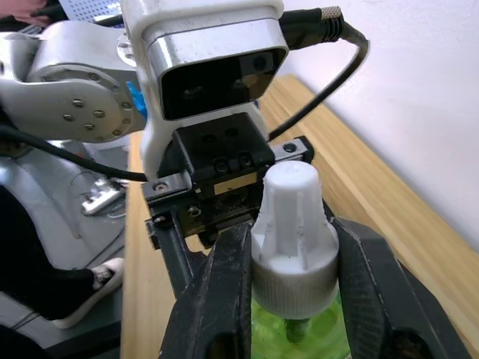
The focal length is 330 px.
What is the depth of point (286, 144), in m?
0.153
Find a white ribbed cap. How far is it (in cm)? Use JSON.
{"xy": [289, 232], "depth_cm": 8.3}
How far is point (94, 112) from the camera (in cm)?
18.7
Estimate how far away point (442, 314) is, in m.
0.062
